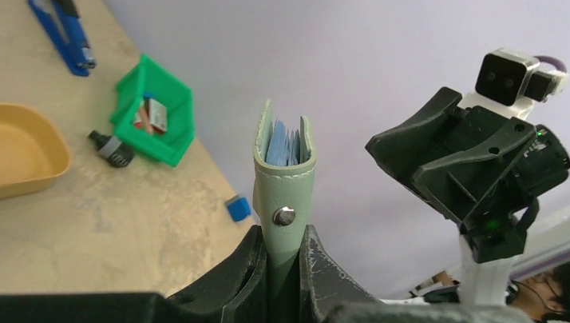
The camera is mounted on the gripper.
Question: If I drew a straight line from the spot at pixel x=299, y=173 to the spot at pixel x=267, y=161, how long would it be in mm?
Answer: Approximately 14 mm.

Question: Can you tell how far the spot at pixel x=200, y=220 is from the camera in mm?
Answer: Approximately 660 mm.

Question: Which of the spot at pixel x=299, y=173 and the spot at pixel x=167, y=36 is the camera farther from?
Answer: The spot at pixel x=167, y=36.

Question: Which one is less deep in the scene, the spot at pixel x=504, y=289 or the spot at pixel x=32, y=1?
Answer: The spot at pixel x=504, y=289.

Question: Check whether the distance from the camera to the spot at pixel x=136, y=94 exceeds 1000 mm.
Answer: Nope.

